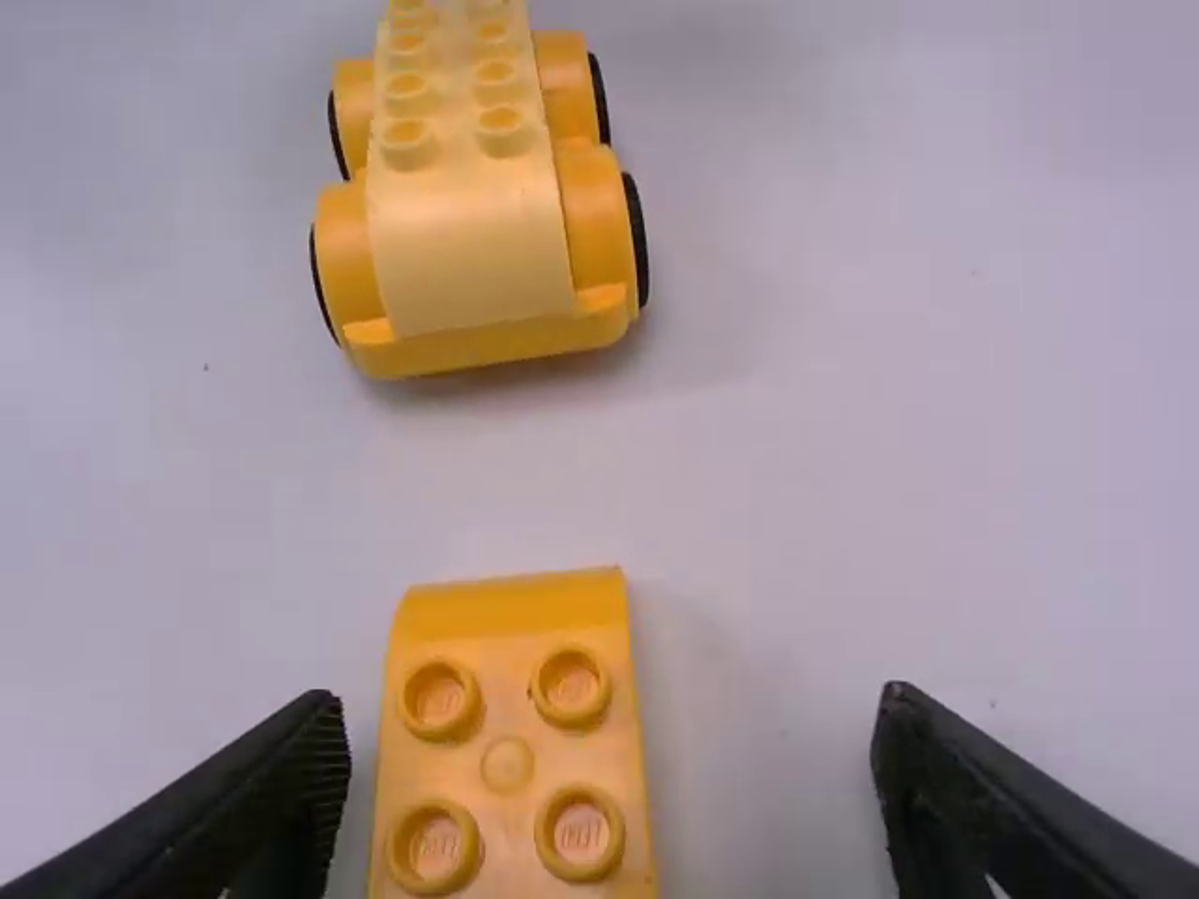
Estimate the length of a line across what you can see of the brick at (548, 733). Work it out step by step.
Physical size ≈ 3.1 cm
Edge pixels: (381, 733), (639, 733)
Size in pixels = 639 - 381 = 258 px
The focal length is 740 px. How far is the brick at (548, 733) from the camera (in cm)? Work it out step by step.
Distance from the camera = focal length × physical size / size in pixels = 740 × 3.1 / 258 = 8.9 cm
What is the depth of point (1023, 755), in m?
0.101
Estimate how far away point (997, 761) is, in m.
0.070
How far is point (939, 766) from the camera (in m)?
0.076
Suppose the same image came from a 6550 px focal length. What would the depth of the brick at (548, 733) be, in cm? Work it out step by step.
Distance from the camera = focal length × physical size / size in pixels = 6550 × 3.1 / 258 = 78.7 cm
